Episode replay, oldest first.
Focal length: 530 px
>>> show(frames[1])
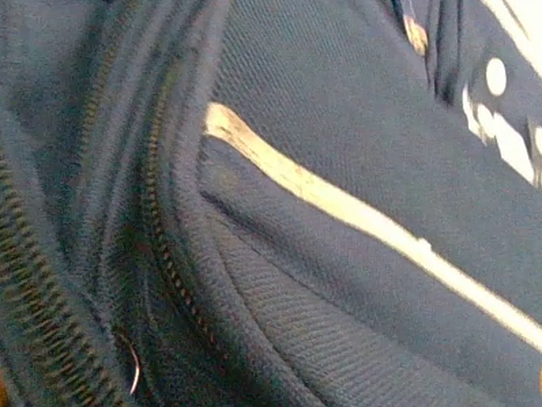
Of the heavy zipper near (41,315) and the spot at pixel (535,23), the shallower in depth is the heavy zipper near (41,315).
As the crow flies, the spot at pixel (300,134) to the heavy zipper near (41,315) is 8 cm.
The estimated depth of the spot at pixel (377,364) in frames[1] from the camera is 12 cm.
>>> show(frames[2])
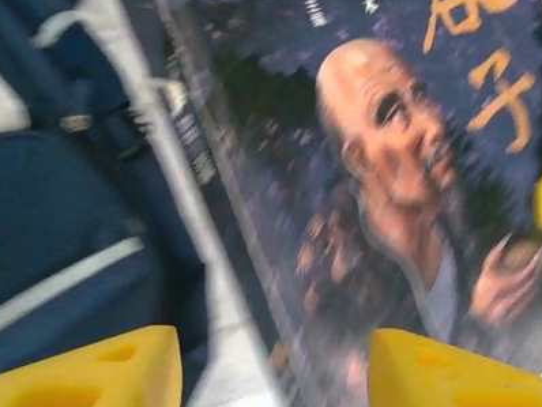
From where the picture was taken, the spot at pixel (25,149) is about 32 cm away.
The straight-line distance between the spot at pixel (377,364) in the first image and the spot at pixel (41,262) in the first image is 8 cm.
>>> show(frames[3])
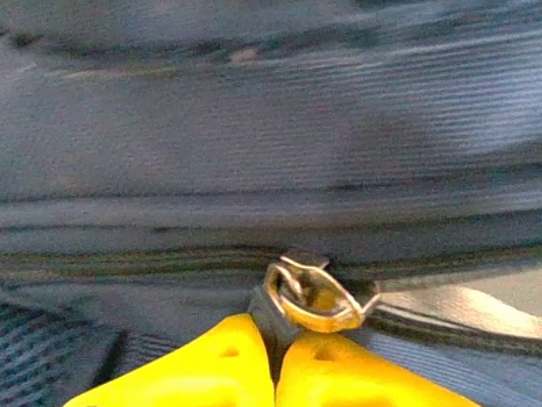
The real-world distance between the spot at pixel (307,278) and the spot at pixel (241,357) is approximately 2 cm.
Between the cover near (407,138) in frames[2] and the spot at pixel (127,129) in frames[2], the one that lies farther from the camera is the spot at pixel (127,129) in frames[2].
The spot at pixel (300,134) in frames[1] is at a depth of 14 cm.
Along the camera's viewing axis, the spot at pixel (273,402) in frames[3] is 7 cm out.
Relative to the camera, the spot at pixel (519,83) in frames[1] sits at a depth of 33 cm.
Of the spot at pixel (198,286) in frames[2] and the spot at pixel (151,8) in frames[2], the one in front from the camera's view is the spot at pixel (151,8) in frames[2].
